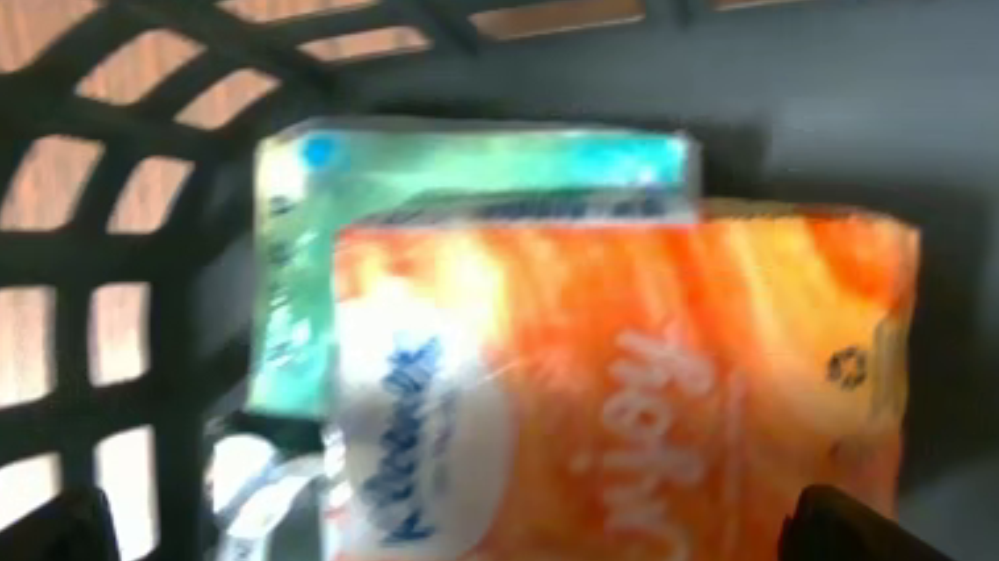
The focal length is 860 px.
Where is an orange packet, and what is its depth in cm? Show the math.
Pixel: (612, 380)
Edges: (339, 395), (903, 403)
Size in pixels = sqrt((903 - 339)^2 + (403 - 395)^2) = 564 px
Physical size ≈ 7.2 cm
Distance = focal length * physical size / size in pixels = 860 * 7.2 / 564 = 11.0 cm
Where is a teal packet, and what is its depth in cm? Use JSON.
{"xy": [343, 169], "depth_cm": 14.5}
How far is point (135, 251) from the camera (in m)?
0.166
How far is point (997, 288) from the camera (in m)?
0.139
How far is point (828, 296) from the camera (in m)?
0.106
